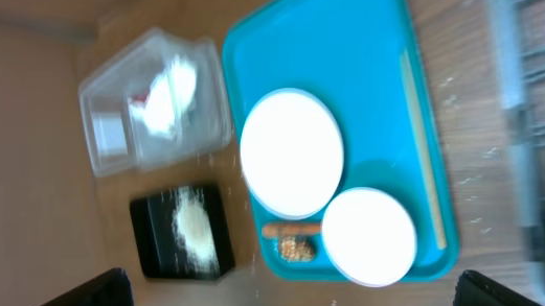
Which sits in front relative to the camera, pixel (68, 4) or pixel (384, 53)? Pixel (384, 53).
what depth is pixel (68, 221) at About 35.3 inches.
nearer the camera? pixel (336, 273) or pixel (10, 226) Pixel (336, 273).
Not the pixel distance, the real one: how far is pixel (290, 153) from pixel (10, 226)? About 27.7 inches.
